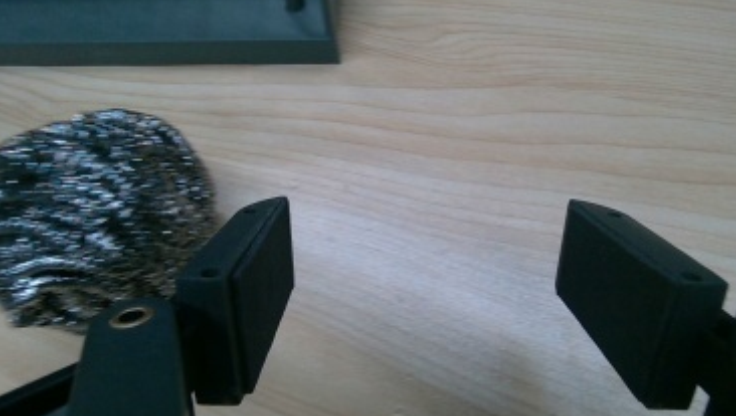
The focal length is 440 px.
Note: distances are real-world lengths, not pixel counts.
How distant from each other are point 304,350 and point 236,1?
16.2 centimetres

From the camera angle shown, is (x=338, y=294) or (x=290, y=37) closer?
(x=338, y=294)

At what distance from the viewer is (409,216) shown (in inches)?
5.95

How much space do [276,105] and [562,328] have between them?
0.461 feet

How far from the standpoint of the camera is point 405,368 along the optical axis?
0.124 metres

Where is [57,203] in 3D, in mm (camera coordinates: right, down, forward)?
(-73, -1, 105)

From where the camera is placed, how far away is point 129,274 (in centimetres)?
10.7

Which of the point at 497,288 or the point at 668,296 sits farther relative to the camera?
the point at 497,288

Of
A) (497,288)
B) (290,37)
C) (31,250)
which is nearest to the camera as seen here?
(31,250)

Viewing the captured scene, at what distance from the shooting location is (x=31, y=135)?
0.115m

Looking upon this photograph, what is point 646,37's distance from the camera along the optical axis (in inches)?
7.38

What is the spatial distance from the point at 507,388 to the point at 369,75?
5.42 inches

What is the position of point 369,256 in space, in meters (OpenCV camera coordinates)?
(0.001, 0.016, 0.145)

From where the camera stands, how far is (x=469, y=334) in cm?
12.7

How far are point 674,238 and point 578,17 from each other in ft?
0.390

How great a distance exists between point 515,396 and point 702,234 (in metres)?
0.082

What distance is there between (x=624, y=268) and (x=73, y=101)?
0.233 meters

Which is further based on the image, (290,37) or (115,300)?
(290,37)

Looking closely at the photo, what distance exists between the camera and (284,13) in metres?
0.198

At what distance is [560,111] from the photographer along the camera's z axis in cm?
16.9

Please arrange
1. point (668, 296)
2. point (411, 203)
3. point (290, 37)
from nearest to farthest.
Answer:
point (668, 296), point (411, 203), point (290, 37)

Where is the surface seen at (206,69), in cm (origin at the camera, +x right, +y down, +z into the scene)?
(-7.6, -6.5, 21.0)

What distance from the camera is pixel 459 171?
0.521ft
